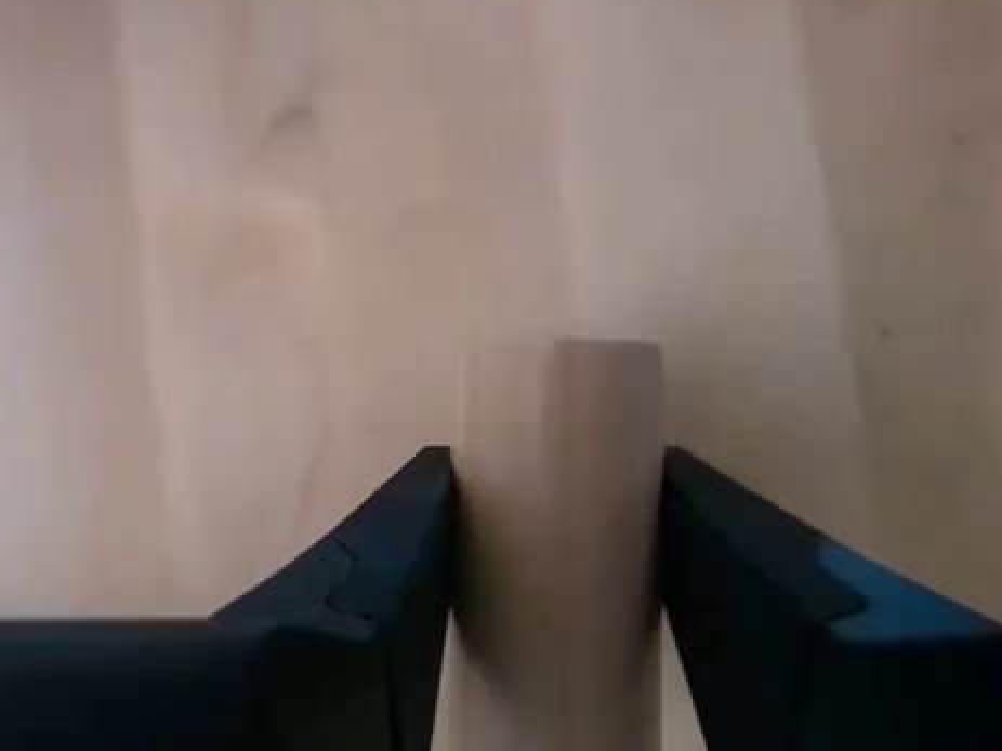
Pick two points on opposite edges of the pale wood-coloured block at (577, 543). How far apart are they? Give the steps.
Real size ~ 2.4 cm
Edge pixels: (464, 542), (654, 545)
Apparent size = sqrt((654 - 464)**2 + (545 - 542)**2) = 190 px
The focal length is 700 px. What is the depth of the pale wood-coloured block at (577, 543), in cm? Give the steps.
Distance from the camera = focal length * real size / apparent size = 700 * 2.4 / 190 = 8.8 cm
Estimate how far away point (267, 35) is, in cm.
14.9
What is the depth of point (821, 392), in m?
0.12
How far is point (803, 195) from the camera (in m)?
0.12
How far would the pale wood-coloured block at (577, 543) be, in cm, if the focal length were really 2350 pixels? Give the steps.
Distance from the camera = focal length * real size / apparent size = 2350 * 2.4 / 190 = 29.7 cm
